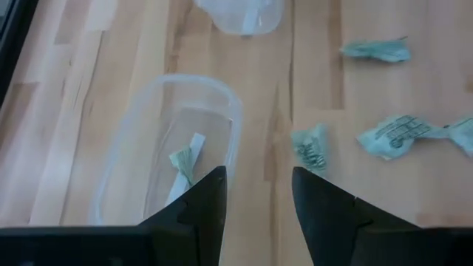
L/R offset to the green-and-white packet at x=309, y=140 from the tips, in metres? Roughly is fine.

right by 0.05m

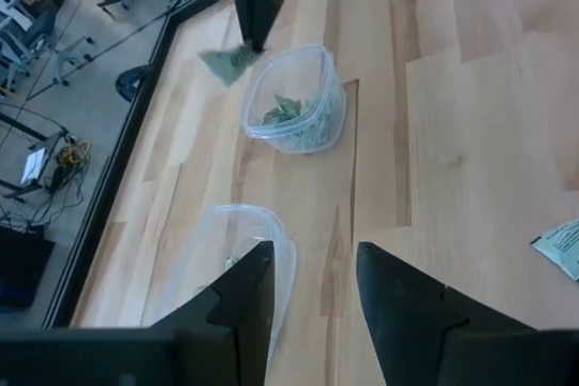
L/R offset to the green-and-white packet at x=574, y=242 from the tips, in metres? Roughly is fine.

right by 0.14m

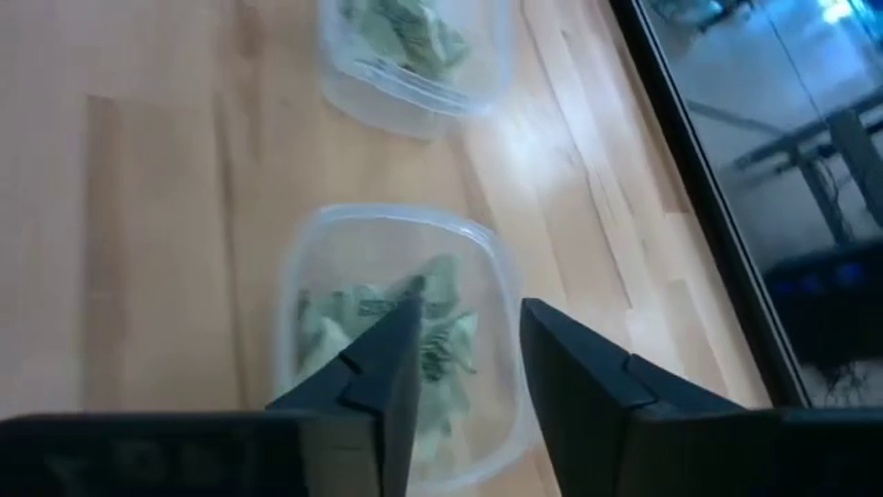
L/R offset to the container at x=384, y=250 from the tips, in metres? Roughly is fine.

left by 0.03m

